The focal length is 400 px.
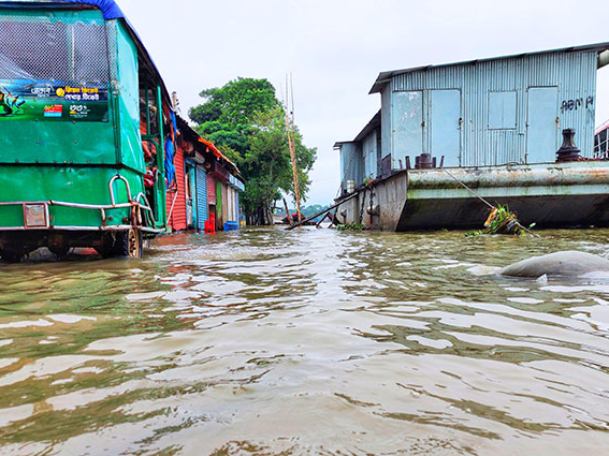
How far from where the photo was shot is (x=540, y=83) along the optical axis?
39.0ft

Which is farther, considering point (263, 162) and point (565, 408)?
point (263, 162)

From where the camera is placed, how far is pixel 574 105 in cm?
1185

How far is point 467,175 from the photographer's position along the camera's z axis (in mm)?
8834

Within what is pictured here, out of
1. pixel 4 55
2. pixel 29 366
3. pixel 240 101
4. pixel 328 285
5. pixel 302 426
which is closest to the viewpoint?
pixel 302 426

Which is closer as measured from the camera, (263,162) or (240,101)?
(263,162)

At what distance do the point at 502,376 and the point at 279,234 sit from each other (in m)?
10.6

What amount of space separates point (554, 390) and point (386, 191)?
1005 cm

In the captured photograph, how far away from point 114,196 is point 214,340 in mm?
3369

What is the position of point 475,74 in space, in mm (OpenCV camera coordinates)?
(5230, -4698, 12033)

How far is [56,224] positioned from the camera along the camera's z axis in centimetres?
459

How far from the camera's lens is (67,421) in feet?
3.64

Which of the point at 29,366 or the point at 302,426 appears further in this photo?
the point at 29,366

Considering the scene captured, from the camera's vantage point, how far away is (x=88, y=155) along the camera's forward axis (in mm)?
4549

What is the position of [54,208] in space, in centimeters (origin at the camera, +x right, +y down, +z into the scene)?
(-269, -21, 458)

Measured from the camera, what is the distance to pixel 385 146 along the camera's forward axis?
13.0 metres

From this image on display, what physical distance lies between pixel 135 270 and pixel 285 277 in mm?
1456

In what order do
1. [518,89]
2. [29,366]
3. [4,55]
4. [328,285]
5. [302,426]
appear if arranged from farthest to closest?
[518,89]
[4,55]
[328,285]
[29,366]
[302,426]

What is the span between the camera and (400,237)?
26.1 ft

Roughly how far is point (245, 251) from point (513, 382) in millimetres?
5178

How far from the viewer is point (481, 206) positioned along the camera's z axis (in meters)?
9.18

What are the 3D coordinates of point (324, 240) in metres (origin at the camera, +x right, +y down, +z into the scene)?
(0.43, 0.26, 8.29)

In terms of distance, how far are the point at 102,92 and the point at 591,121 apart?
13.3 m
